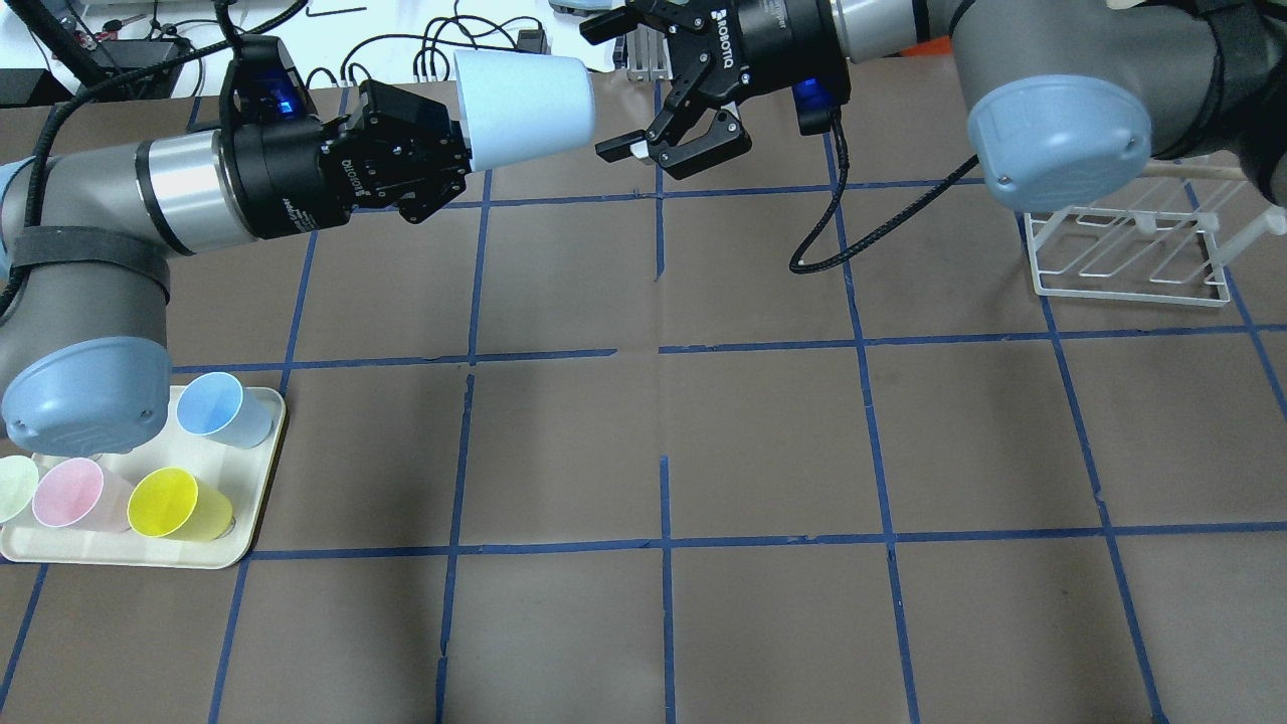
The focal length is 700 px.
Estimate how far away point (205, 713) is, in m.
0.740
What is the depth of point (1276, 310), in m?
0.865
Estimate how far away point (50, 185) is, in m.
0.417
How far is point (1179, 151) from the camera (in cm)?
37.0
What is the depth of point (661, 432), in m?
0.838
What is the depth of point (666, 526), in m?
0.794
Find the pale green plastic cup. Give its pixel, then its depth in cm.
(18, 475), 80.3 cm
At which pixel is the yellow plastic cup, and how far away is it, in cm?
(166, 502), 79.6 cm
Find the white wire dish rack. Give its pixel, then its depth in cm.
(1132, 251), 85.2 cm
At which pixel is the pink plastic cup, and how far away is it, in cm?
(77, 494), 80.4 cm
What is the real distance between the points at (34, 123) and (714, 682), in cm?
132.6
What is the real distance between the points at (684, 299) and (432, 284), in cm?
33.9
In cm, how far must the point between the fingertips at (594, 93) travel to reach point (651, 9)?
6.7
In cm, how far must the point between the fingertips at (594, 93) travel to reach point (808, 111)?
15.4
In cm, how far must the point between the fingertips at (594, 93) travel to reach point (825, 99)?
16.6
